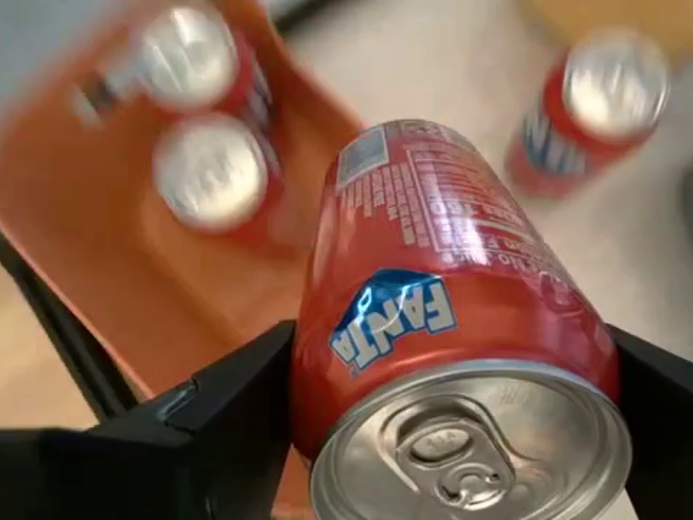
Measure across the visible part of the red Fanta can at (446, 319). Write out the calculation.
True span ≈ 5.6 cm
Edges: (298, 319), (601, 319)
Span in the image = 601 - 298 = 303 px
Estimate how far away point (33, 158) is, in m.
0.264
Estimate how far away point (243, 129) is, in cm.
24.3
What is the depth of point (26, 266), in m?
0.368
